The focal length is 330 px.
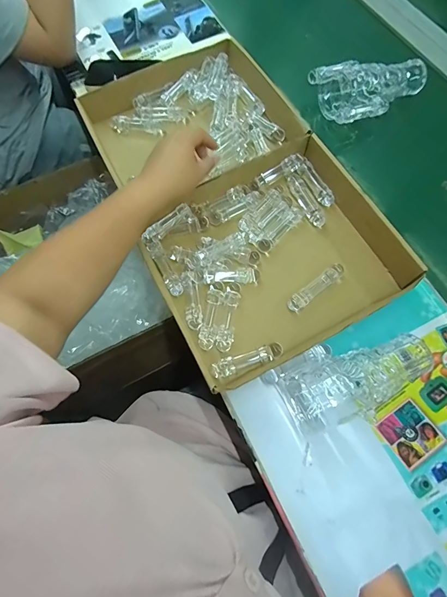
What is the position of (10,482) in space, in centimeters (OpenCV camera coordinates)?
(-11.8, 10.2, 18.1)

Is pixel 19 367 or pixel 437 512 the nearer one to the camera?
pixel 19 367

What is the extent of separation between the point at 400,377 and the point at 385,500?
0.146 meters

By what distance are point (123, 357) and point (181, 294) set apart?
219 millimetres

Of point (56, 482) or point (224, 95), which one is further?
point (224, 95)

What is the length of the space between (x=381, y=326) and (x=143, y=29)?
2.498ft

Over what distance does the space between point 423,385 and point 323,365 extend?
135 millimetres

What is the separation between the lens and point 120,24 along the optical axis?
697mm

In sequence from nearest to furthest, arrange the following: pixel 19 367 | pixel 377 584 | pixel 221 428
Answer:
pixel 19 367
pixel 377 584
pixel 221 428

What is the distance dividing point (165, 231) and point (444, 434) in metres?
0.453

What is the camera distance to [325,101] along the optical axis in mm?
597

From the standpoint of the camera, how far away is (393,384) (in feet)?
1.241

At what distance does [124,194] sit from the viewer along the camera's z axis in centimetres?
38.4

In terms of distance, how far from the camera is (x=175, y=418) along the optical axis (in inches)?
20.69

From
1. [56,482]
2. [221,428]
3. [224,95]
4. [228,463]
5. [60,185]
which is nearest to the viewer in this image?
[56,482]

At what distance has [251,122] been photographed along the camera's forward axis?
0.568 m

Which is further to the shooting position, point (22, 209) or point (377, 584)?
point (22, 209)

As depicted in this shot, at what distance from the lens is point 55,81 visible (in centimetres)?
82.2

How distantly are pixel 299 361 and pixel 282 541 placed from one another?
0.763 ft

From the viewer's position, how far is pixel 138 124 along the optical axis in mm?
574

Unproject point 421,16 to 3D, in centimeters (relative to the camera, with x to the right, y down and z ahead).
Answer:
(48.6, -69.2, 80.2)

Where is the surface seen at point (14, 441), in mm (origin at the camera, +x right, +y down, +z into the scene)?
(-127, 87, 199)

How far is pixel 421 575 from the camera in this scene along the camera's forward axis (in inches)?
14.03
